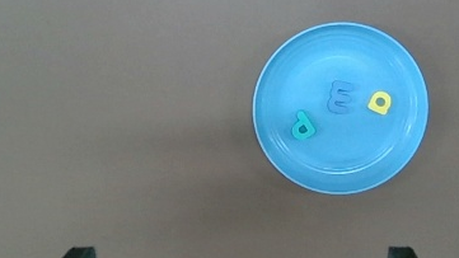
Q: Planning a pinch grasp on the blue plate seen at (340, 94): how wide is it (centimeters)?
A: That'd be about 19.5 cm.
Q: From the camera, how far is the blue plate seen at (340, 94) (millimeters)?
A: Depth: 568 mm.
